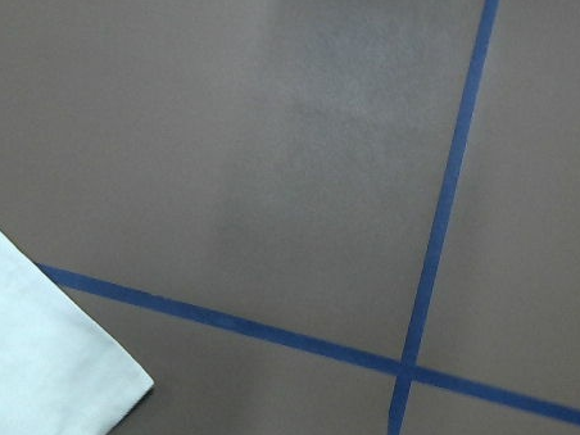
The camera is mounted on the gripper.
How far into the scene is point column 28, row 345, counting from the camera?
14.7 in.

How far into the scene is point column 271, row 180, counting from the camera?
15.8 in.

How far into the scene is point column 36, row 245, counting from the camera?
15.3 in.

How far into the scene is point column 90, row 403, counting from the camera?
14.4 in.

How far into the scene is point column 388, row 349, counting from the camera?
14.8 in.

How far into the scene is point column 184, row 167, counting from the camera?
15.8 in.

